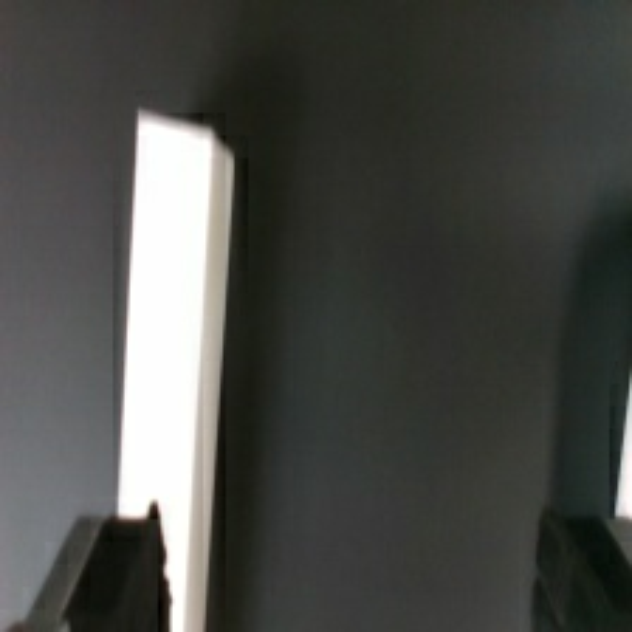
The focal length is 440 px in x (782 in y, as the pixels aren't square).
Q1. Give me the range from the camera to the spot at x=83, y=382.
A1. approximately 15.4 centimetres

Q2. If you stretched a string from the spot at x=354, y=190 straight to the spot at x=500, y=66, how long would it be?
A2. approximately 5.4 centimetres

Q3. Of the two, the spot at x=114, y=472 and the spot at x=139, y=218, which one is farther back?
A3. the spot at x=114, y=472

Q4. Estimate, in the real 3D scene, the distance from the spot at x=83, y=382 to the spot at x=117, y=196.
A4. approximately 3.8 centimetres

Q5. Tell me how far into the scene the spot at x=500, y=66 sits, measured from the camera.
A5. approximately 15.0 centimetres

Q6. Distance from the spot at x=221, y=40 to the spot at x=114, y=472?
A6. approximately 9.1 centimetres

